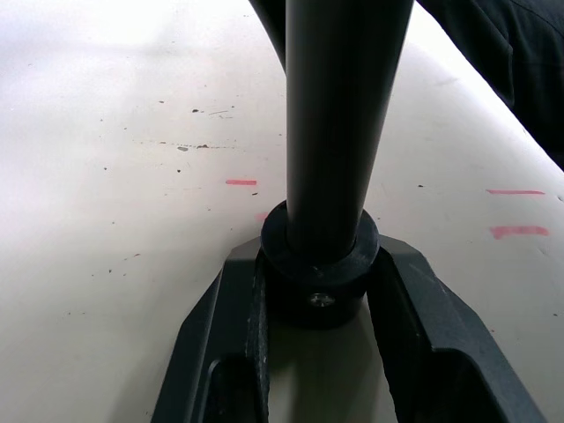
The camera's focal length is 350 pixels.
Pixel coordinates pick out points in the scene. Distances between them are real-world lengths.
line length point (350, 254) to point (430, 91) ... 15.1 centimeters
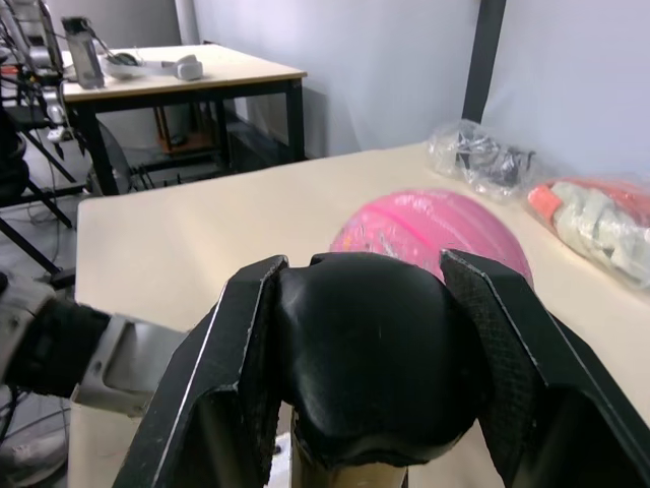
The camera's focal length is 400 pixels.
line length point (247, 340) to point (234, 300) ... 1.1 centimeters
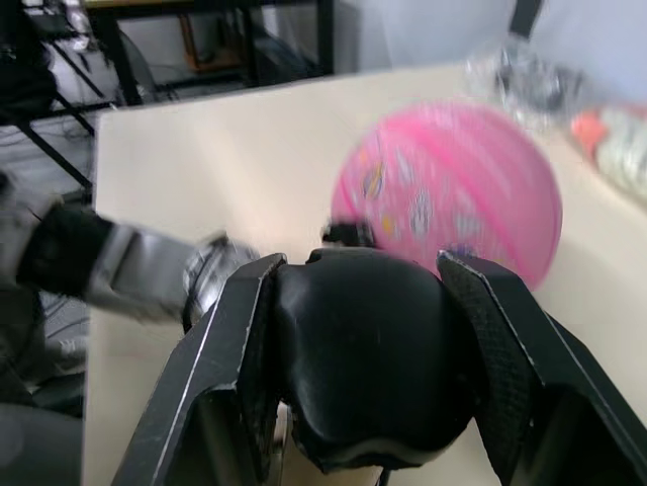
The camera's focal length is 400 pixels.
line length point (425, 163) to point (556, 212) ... 9.7 centimeters
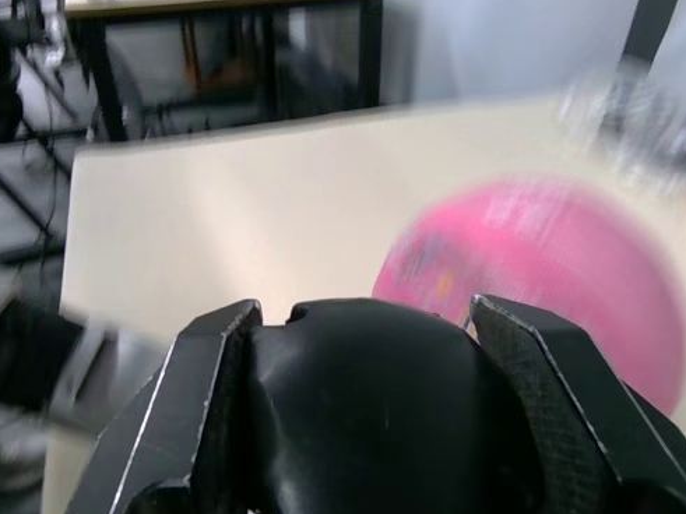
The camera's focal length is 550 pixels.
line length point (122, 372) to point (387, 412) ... 24.3 centimeters
